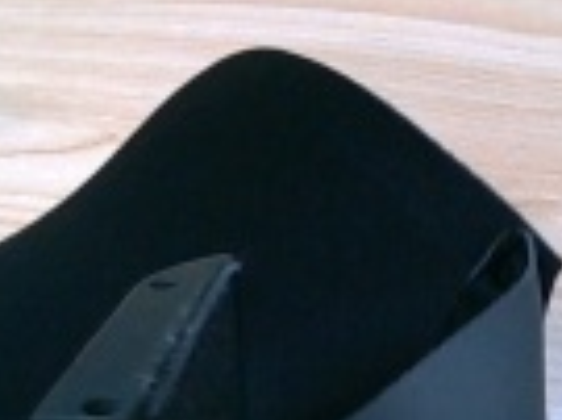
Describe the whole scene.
A large, smooth black piece with a rounded top edge, possibly fabric, fills most of the view. Behind it is a pale surface with wood grain. Two grey gripper parts reach in from the bottom, and the left one has dark holes in it.
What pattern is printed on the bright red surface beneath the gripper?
The surface isn't red; it's light wood grain.
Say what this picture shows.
It shows a close, slightly blurry view of grey gripper fingers in front of a dark, fabric-like shape on a light wood-grain surface.
Which of the black fabric at (210, 189) and the spot at (156, 10) is the camera farther from?
spot at (156, 10)
